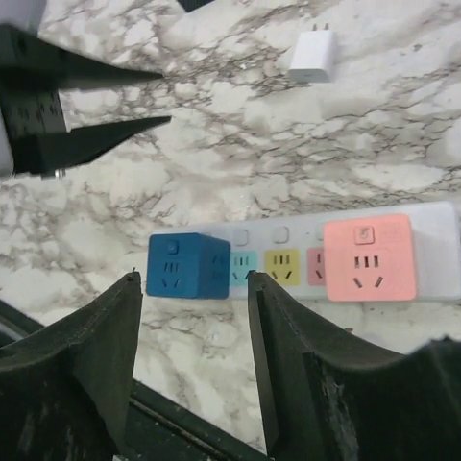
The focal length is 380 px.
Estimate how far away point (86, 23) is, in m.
0.622
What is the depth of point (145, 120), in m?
0.267
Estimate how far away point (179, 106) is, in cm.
49.1
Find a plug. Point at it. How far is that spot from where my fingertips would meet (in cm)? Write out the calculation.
Where the fingertips would meet: at (196, 282), depth ≈ 14.9 cm
Plug: at (311, 64), depth ≈ 38.4 cm
Ahead = object depth - fingertip depth = 38.4 - 14.9 = 23.5 cm
Right of the fingertips ≈ 10.9 cm
Down from the fingertips ≈ -19.2 cm
Total distance = √(ahead² + right² + down²) = √(23.5² + 10.9² + (-19.2)²) = 32.2 cm
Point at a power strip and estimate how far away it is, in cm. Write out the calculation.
Position in the image: (281, 247)
Edges: (307, 215), (314, 299)
Span in the image = √((314 - 307)² + (299 - 215)²) = 84 px
True span ≈ 7.6 cm
Distance = focal length · true span / span in the image = 380 · 7.6 / 84 = 34.4 cm
